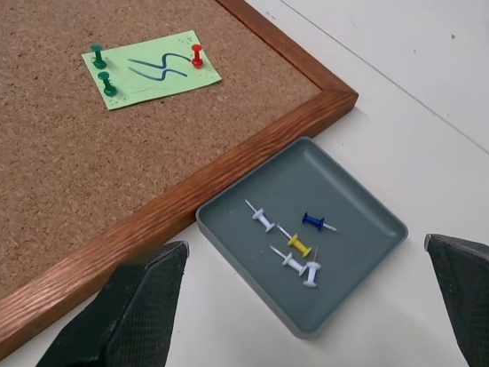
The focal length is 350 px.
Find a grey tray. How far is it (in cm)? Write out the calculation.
Position in the image: (351, 204)
Edge pixels: (240, 178), (357, 286)
Apparent size = √((357 − 240)² + (286 − 178)²) = 159 px
Physical size ≈ 9.0 cm
Depth = focal length × physical size / apparent size = 350 × 9.0 / 159 = 19.8 cm
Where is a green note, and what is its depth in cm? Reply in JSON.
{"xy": [150, 69], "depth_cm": 22.8}
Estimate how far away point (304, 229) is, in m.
0.205
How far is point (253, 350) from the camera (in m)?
0.172
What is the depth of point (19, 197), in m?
0.176
